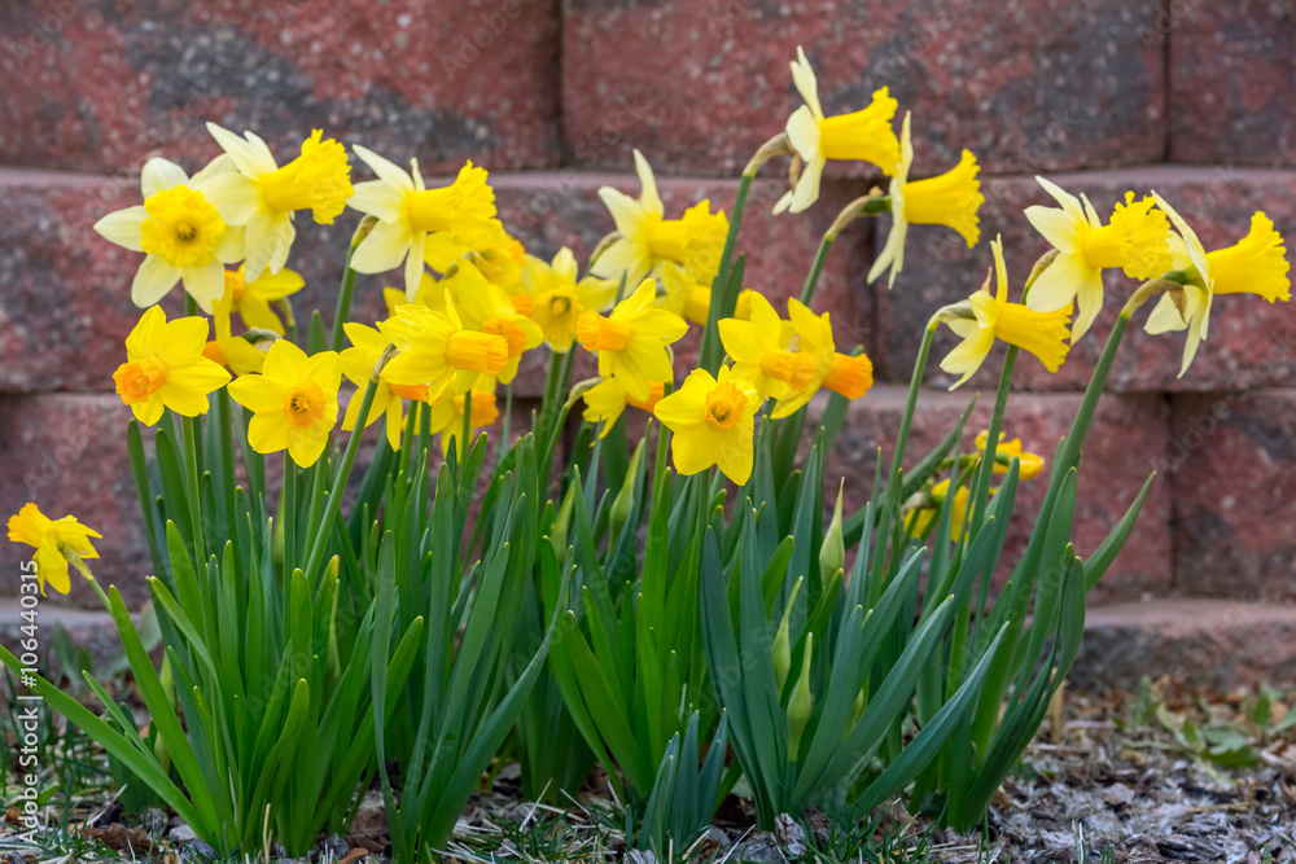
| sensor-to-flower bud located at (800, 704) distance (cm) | 81.8 |
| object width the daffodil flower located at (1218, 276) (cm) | 7.8 |
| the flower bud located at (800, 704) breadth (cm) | 1.2 |
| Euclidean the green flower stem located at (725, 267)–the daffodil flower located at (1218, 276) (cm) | 24.3 |
